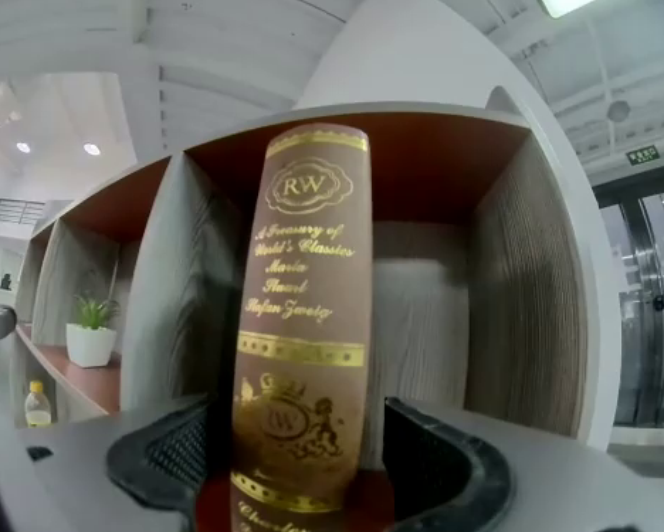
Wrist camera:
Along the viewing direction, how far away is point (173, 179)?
It's 0.128 m away.

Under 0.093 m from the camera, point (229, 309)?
no

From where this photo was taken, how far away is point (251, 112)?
1.651 m or so.

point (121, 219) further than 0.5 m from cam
no

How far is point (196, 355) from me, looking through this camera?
About 0.146 m.

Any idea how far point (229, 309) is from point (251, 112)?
approx 2.114 m

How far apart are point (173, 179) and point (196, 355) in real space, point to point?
Straight line: 0.141 m.

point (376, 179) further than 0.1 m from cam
yes

